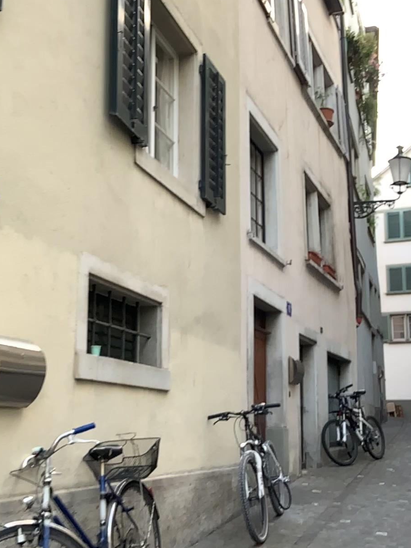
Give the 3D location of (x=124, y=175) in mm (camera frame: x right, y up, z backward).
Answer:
(-542, 656, -4899)

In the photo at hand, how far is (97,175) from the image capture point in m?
4.52

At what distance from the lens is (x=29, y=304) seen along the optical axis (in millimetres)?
3713

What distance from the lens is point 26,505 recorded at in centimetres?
342

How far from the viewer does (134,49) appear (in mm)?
4967

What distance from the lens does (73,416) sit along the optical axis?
4034mm

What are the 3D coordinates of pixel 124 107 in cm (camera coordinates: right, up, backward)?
(-54, 110, -485)

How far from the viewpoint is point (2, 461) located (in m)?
3.40

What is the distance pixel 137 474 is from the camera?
4.34 meters

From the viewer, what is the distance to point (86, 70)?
176 inches

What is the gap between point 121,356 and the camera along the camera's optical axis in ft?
15.6

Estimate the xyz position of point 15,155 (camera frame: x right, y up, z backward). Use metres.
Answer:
(-0.95, 0.59, -3.68)
